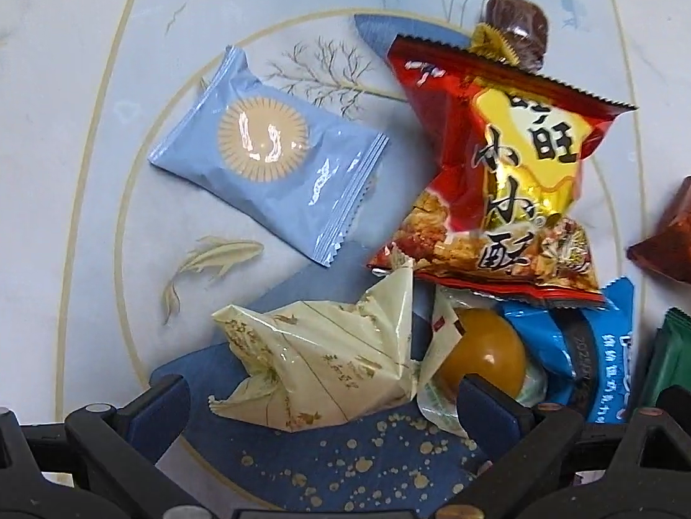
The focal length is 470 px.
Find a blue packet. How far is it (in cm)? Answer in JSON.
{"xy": [282, 159], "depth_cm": 18.0}
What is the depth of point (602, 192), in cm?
21.6
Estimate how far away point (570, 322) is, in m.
0.172
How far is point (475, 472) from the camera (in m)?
0.197
